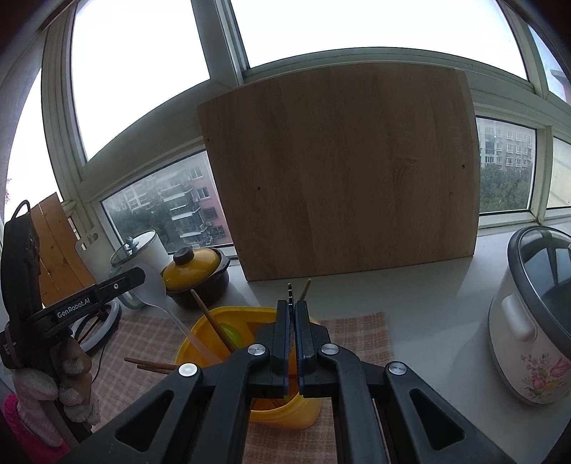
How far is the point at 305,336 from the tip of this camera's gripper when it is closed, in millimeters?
41

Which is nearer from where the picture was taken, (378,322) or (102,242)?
(378,322)

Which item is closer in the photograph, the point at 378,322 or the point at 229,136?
the point at 378,322

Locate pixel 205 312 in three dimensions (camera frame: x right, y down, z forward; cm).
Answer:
(-9.3, 7.2, 22.9)

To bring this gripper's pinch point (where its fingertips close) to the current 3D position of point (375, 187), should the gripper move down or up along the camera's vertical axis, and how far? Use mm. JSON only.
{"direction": "up", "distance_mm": 147}

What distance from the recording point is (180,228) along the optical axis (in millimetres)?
644

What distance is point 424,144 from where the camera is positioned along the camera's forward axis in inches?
12.18

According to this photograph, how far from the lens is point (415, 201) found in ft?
1.185

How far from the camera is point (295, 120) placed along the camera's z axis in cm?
33.8

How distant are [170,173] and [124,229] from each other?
1.194 feet

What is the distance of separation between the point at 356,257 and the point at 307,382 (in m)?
0.395

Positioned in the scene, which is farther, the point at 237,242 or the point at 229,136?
the point at 237,242

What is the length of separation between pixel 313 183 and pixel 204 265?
28.0cm

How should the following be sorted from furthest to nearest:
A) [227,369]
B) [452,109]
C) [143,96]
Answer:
[143,96]
[452,109]
[227,369]

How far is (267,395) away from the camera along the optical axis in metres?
0.067

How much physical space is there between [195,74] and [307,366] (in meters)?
0.564

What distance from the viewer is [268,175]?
0.393m

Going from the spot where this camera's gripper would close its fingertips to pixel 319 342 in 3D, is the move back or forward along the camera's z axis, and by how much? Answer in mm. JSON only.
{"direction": "back", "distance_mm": 42}

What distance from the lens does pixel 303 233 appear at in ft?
1.424

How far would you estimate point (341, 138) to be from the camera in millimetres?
339

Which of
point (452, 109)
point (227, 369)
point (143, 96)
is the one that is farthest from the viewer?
point (143, 96)

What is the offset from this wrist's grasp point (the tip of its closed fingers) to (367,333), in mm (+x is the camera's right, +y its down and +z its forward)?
(126, 100, 189)

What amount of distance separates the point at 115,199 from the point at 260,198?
61.5 centimetres

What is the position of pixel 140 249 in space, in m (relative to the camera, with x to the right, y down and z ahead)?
(-0.377, 0.004, 0.469)

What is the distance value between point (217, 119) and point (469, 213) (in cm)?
54.6

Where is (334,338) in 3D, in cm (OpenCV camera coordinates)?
(7.6, 14.6, 32.9)

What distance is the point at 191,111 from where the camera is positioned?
37.3 cm
